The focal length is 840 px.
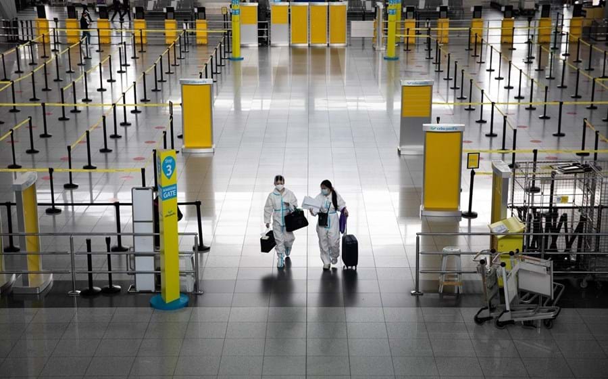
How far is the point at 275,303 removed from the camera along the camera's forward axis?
9812 mm

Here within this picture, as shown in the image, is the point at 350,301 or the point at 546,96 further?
the point at 546,96

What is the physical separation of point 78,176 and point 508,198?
7746 millimetres

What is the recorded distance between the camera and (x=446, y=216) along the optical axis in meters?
13.1

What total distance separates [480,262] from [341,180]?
564 cm

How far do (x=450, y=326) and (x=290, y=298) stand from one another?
1928 millimetres

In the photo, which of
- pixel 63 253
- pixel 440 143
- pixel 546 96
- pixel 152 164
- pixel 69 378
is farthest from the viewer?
pixel 546 96

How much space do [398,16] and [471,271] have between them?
21036mm

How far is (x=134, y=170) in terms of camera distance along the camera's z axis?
14.0 meters

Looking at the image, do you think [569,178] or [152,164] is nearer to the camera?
[569,178]

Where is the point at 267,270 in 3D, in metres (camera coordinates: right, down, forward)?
(-0.47, 1.04, 10.85)

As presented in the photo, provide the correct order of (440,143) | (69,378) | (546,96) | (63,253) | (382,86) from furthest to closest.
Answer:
(382,86)
(546,96)
(440,143)
(63,253)
(69,378)

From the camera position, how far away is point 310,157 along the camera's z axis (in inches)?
641

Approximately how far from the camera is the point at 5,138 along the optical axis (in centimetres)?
1786

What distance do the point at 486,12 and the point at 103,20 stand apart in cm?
1976

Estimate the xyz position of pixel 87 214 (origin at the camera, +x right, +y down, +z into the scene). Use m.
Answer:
(-3.38, 0.38, 13.14)

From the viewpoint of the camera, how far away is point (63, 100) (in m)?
19.1

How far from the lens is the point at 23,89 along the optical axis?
23.4 meters

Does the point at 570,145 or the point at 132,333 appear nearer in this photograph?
the point at 132,333

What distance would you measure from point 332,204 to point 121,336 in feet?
10.4

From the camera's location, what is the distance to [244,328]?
9.20 m

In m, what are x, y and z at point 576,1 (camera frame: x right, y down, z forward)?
(14.12, -9.75, 43.66)

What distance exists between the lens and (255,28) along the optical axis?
3206 cm
